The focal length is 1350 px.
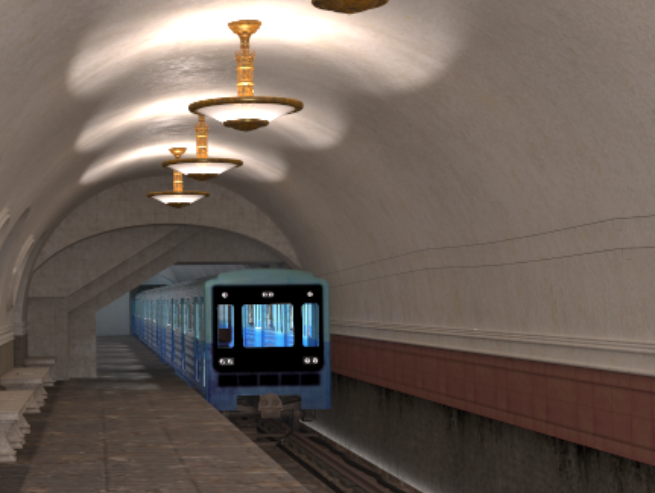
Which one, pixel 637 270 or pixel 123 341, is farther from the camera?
pixel 123 341

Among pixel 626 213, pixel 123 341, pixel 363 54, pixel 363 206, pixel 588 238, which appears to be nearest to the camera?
pixel 626 213

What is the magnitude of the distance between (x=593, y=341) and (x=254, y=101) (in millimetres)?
3489

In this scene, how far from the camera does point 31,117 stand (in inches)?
460

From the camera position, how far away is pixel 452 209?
48.6ft

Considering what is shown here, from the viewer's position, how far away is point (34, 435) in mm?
15762

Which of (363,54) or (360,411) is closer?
(363,54)

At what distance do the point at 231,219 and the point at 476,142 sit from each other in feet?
45.4

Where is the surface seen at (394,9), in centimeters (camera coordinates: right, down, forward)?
(52, -186, 1070)

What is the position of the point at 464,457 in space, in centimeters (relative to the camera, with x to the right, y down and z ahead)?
(158, 247, 1614)

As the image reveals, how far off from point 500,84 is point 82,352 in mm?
18456

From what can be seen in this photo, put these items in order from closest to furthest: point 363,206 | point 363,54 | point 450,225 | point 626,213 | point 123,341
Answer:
point 626,213
point 363,54
point 450,225
point 363,206
point 123,341

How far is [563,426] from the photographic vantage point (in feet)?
41.1

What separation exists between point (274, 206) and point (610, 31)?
16.0 m

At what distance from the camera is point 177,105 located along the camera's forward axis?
16509 mm

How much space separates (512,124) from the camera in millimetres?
11586

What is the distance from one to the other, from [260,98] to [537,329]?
12.2 ft

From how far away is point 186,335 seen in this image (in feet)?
90.7

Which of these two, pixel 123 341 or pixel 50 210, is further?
pixel 123 341

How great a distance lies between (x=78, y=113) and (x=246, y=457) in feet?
12.8

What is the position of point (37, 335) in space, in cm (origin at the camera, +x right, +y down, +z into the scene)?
(-590, 182, 2702)

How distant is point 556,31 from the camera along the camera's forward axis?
9.43 m

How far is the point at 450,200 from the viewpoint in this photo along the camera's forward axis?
14684 millimetres
